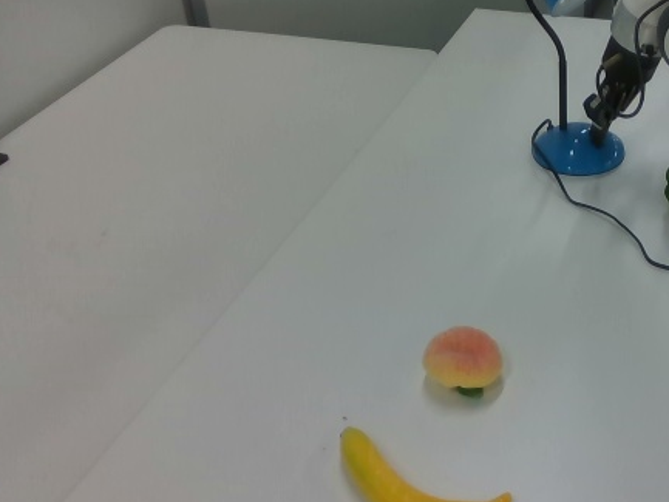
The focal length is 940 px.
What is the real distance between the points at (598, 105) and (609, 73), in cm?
4.6
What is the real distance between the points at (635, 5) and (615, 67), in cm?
9.7
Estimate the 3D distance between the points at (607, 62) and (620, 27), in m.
0.06
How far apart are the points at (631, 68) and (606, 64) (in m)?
0.04
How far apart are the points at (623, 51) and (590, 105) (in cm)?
8.4
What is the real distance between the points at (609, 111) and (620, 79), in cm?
7.3
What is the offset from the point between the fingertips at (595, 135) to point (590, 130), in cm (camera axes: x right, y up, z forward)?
-0.9, 0.4, -1.8
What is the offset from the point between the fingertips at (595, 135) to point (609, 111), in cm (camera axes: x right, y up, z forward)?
1.2, 2.4, -6.1
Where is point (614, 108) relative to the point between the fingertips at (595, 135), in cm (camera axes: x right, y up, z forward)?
1.7, 2.7, -7.0
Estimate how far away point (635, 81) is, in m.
1.26
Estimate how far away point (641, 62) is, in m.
1.24
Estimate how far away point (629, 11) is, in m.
1.19
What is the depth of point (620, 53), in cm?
124.3
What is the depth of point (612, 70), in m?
1.26
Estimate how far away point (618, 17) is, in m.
1.21
